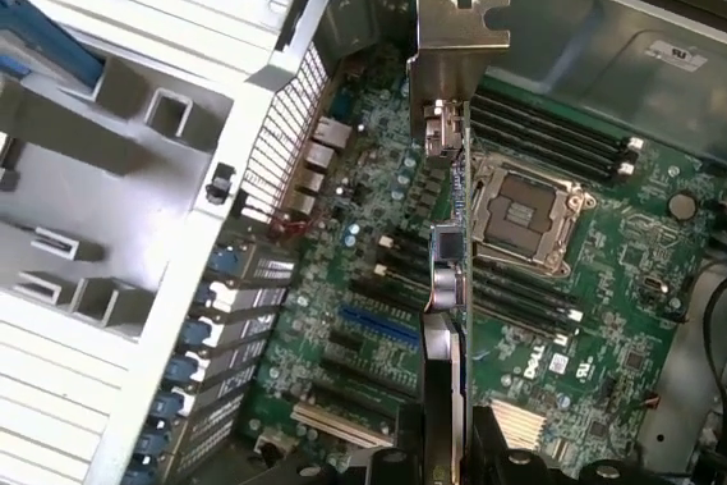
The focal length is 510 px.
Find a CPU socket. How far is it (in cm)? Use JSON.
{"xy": [527, 209], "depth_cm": 38.0}
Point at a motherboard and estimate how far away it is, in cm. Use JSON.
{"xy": [592, 215], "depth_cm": 38.1}
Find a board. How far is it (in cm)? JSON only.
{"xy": [585, 388], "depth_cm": 37.9}
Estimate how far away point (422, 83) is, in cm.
15.3
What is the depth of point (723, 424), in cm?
36.2
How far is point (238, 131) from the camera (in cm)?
23.5
